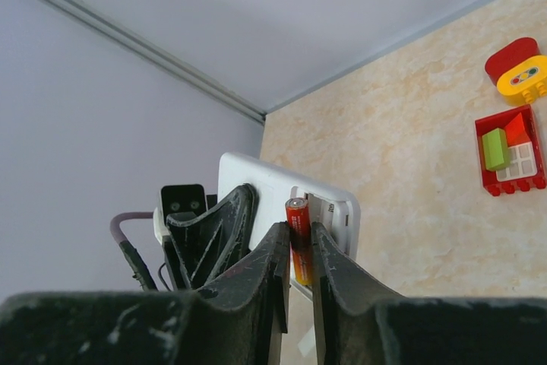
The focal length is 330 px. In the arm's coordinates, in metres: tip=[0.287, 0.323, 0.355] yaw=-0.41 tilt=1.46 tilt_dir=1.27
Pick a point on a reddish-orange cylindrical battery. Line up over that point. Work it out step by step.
Reddish-orange cylindrical battery: at (298, 217)
Where the gripper would land: (518, 317)
Error right in the picture ≈ 0.010 m (measured in the arm's xy plane; from this camera angle, the point appears left of the landing spot)
Error up in the picture ≈ 0.000 m
Picture right, in the arm's axes = (cos(yaw), sin(yaw)) = (cos(-0.41), sin(-0.41)) = (0.917, -0.399)
Picture up, in the arm's axes = (-sin(yaw), cos(yaw)) = (0.399, 0.917)
Move = error right · picture right + error up · picture up = 0.010 · (0.917, -0.399) + 0.000 · (0.399, 0.917) = (0.009, -0.004) m
New position = tip + move = (0.287, 0.323) + (0.009, -0.004) = (0.296, 0.319) m
Length of the move = √(0.009² + (-0.004)²) = 0.010 m
Lined up before moving (within 0.02 m)? 0.010 < 0.02, so yes
